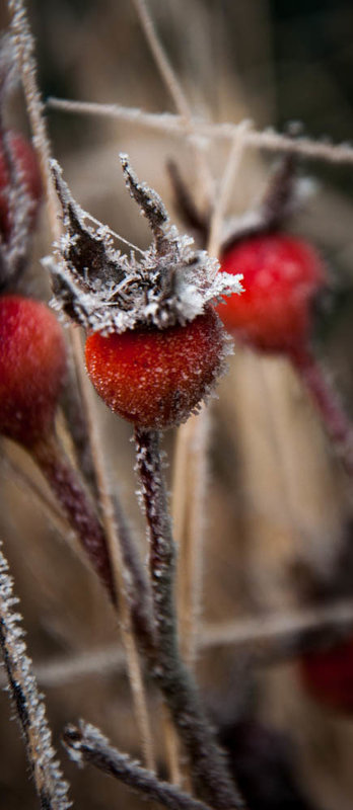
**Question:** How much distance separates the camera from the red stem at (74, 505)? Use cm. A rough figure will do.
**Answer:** about 12 cm

